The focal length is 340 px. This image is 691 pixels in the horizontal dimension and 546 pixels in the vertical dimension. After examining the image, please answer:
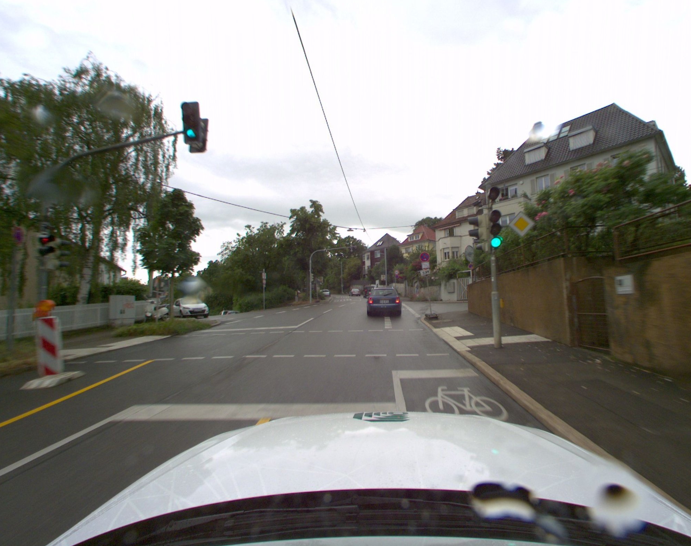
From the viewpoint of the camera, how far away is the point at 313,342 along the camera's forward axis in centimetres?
908

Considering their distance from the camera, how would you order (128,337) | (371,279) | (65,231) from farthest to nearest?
(371,279) > (65,231) > (128,337)

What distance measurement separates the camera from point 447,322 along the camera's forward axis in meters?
12.0

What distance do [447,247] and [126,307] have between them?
1577 inches

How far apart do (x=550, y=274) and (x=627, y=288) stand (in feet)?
7.76

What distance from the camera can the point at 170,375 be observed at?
250 inches

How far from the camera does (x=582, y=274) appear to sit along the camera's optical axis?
6.80m

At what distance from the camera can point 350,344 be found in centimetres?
872

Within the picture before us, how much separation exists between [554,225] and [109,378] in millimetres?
9629

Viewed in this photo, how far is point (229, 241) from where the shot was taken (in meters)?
75.0

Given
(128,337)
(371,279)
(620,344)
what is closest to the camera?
(620,344)

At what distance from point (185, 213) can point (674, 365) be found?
15189 mm

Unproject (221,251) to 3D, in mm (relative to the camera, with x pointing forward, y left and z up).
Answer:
(74398, 25821, 4373)

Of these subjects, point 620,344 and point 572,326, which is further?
point 572,326

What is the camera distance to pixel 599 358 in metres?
5.49

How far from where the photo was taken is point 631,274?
4.99m

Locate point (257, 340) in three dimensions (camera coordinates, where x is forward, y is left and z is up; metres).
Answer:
(10.01, 2.51, -1.95)

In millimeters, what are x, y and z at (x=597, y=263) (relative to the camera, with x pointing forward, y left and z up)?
(6795, -5467, 210)

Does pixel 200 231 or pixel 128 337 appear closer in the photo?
pixel 128 337

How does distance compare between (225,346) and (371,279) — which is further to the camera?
(371,279)

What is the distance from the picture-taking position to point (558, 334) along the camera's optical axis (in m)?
7.21

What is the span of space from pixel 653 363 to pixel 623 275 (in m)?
1.41

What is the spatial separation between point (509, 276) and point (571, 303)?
3129mm
